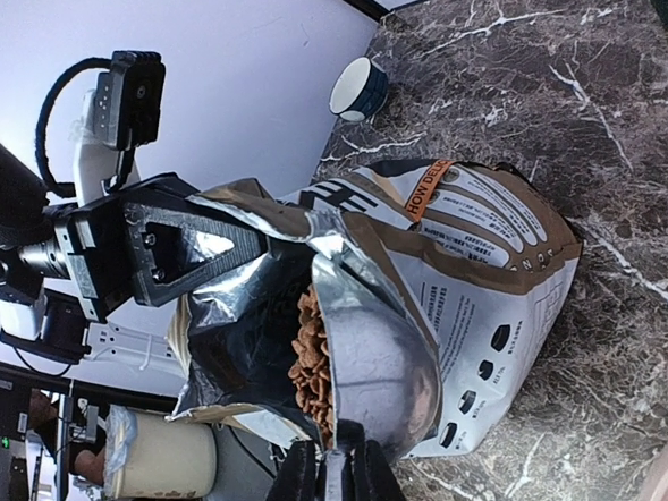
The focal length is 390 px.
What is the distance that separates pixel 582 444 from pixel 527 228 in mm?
191

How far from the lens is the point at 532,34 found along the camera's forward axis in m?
0.392

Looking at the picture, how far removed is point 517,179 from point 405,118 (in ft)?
1.018

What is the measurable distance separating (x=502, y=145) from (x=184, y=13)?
60.6cm

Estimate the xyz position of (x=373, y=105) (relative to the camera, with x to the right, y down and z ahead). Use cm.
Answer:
(6.5, -23.6, 60.3)

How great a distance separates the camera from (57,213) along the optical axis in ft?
0.697

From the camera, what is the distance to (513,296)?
189 millimetres

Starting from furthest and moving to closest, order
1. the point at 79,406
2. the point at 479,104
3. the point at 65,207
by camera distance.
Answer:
the point at 79,406 → the point at 479,104 → the point at 65,207

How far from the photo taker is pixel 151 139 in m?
0.197

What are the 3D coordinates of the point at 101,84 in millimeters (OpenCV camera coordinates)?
(-121, -87, 165)

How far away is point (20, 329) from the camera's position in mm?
366

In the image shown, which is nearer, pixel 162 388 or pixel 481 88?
pixel 481 88

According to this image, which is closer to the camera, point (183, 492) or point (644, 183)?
point (644, 183)

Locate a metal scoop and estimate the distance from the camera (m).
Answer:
[373, 355], 0.107 m

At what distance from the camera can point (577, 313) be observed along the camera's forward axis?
28.7 cm

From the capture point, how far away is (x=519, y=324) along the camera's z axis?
0.624 feet

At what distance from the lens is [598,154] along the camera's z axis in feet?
0.986

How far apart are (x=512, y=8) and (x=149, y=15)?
1.999ft
